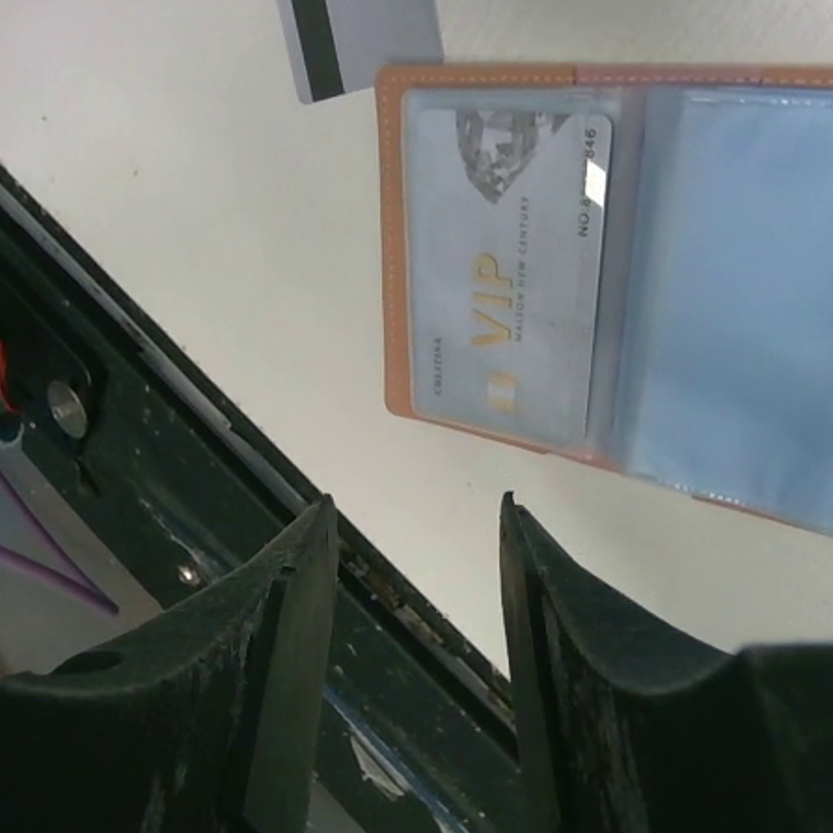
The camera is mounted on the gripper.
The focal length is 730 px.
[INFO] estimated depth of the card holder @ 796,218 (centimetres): 15.4
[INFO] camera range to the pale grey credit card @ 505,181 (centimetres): 18.8
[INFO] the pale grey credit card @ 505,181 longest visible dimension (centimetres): 8.8
